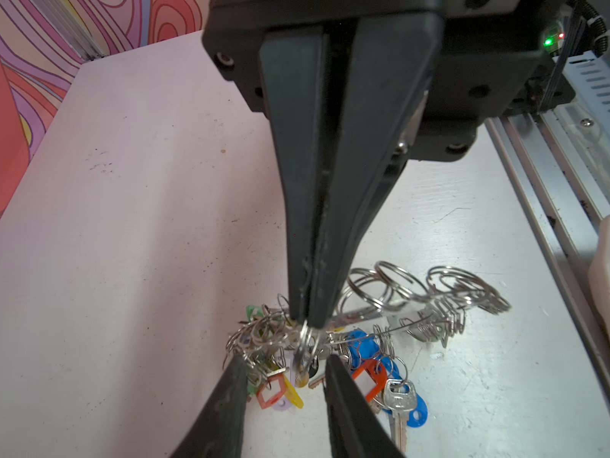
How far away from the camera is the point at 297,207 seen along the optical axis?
73mm

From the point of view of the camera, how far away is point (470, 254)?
24.9 centimetres

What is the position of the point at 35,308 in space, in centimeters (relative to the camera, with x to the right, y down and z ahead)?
(-34.0, 9.4, 29.8)

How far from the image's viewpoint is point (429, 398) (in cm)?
21.0

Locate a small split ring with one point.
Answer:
(303, 345)

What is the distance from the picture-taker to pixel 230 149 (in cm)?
35.2

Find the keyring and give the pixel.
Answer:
(380, 303)

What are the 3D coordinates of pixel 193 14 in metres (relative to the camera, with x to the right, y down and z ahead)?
(-0.250, -0.446, 0.544)

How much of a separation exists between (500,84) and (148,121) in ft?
1.574

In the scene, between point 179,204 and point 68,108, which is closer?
point 179,204

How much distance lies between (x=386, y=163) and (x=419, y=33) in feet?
0.091

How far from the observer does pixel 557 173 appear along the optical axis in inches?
10.57

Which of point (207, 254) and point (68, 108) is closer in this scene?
point (207, 254)

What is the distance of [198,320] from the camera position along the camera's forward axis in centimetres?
26.0

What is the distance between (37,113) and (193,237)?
0.491m

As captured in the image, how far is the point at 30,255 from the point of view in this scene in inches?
13.18

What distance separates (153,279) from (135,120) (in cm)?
29.0

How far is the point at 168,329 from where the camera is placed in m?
0.261

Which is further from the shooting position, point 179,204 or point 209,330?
point 179,204
